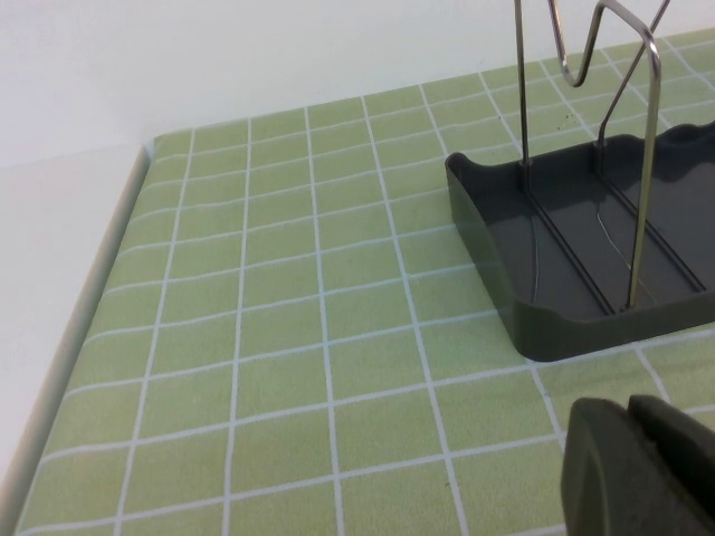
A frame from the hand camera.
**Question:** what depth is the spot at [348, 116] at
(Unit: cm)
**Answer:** 53.1 centimeters

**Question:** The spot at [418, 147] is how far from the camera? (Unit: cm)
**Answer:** 47.7 centimeters

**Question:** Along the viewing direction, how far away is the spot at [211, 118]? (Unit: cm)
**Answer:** 56.0 centimeters

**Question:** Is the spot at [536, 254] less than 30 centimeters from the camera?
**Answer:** no

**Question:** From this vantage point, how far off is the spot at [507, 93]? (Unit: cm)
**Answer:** 51.4 centimeters

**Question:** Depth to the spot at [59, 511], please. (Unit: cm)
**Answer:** 29.2 centimeters

